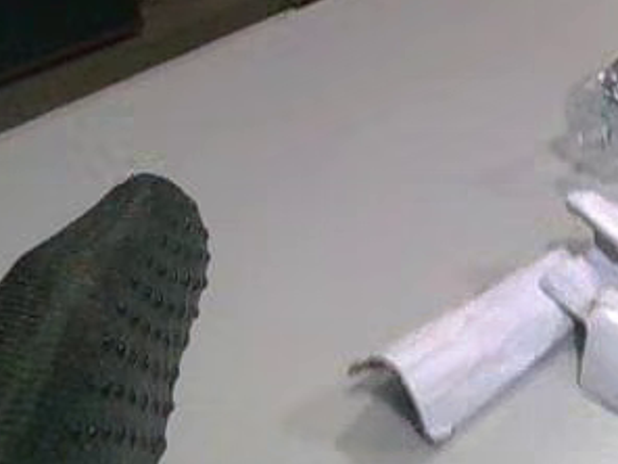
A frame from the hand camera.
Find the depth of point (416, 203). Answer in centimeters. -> Its depth is about 39.1 cm.
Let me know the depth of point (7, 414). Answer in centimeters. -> It's roughly 6.5 cm from the lens.
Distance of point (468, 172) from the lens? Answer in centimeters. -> About 40.6 cm from the camera.
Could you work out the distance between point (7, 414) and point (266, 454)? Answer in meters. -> Around 0.217 m.
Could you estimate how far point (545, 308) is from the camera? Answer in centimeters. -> Roughly 29.3 cm.
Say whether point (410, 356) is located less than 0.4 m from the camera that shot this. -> Yes
